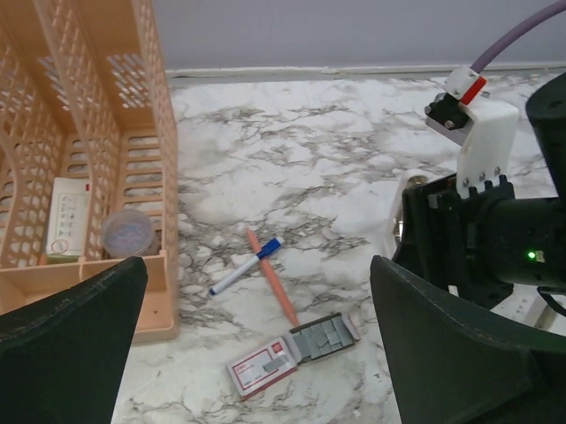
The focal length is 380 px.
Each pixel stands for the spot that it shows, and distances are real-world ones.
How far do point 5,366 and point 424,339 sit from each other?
92 mm

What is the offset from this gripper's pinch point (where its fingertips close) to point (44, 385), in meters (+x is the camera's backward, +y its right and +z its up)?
(0.067, -0.042, -0.017)

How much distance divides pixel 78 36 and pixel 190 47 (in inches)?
9.99

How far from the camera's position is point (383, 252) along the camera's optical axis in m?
0.511

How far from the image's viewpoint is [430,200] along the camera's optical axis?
0.260m

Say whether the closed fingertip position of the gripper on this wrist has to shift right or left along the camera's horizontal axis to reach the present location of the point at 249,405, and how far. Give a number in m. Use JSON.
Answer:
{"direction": "left", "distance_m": 0.025}

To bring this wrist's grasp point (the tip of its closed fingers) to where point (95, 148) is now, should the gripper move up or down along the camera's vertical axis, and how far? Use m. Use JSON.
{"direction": "up", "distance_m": 0.095}

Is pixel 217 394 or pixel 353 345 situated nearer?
pixel 217 394

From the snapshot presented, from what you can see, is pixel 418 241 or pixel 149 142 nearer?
pixel 418 241

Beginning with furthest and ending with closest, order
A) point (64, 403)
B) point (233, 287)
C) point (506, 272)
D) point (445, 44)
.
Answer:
1. point (445, 44)
2. point (233, 287)
3. point (506, 272)
4. point (64, 403)

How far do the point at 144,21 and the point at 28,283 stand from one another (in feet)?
0.974

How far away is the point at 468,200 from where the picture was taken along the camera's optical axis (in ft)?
0.830

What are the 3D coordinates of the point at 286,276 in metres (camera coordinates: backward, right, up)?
(-0.480, 0.004, -0.081)

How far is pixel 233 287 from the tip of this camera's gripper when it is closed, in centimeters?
33.1

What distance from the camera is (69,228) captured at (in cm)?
43.5

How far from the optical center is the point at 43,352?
81 millimetres

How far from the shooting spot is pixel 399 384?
11.7 cm

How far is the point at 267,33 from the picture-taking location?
2.120 feet

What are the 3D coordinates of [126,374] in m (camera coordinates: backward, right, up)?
(-0.405, -0.168, -0.175)

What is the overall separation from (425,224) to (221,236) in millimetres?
299

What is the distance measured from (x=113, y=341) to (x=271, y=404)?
0.333 m

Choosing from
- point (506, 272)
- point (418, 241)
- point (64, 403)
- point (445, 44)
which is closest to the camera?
point (64, 403)

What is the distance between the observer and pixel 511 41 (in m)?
0.238

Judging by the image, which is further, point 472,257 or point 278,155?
point 278,155

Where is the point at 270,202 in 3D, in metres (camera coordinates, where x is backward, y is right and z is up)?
(-0.538, -0.018, 0.013)

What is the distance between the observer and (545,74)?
2.464 ft

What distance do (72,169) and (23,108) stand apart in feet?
0.354
